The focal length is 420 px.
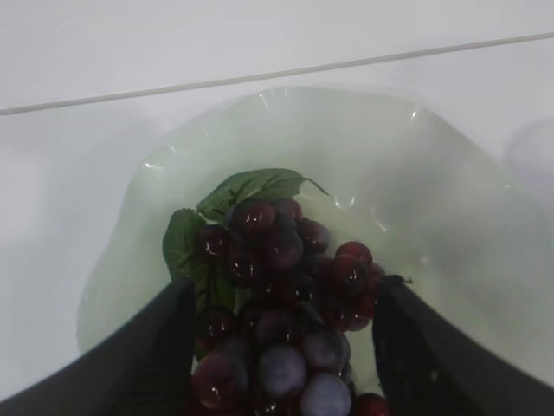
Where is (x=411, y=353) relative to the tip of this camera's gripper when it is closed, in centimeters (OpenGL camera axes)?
(2.6, -0.2, 3.0)

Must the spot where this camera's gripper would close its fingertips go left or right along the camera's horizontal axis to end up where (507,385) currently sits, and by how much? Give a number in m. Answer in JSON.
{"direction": "right", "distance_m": 0.035}

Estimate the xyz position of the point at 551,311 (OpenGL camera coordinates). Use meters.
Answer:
(0.126, -0.054, -0.197)

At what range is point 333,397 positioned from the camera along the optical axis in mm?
151

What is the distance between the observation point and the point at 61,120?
27.3 centimetres

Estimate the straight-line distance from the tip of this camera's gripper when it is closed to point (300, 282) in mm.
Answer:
66

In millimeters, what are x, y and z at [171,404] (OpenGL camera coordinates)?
(-24, -48, -98)

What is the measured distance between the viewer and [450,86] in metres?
0.290

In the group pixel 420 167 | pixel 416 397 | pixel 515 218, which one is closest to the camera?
pixel 416 397

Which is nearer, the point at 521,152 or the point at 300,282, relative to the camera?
the point at 300,282

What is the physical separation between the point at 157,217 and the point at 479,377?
0.162 m

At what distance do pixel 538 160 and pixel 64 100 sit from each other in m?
0.306

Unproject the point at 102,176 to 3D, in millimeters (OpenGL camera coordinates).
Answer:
(-107, 11, -262)

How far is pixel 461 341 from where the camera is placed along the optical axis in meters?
0.085

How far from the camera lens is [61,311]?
235 millimetres

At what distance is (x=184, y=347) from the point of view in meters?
0.107

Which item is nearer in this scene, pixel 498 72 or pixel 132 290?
pixel 132 290

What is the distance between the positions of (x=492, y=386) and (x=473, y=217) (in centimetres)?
17.1

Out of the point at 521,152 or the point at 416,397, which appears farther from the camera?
the point at 521,152

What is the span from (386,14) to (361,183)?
14.0 centimetres

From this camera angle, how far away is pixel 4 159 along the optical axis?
0.866ft

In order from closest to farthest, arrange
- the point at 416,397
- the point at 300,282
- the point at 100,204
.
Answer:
the point at 416,397
the point at 300,282
the point at 100,204

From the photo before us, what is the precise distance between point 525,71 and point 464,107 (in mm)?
54

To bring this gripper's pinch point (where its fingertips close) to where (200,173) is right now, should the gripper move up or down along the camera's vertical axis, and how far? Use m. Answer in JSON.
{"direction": "up", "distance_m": 0.042}

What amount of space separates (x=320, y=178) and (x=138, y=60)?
0.496ft

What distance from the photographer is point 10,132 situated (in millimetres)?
270

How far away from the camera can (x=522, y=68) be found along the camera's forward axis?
0.968 ft
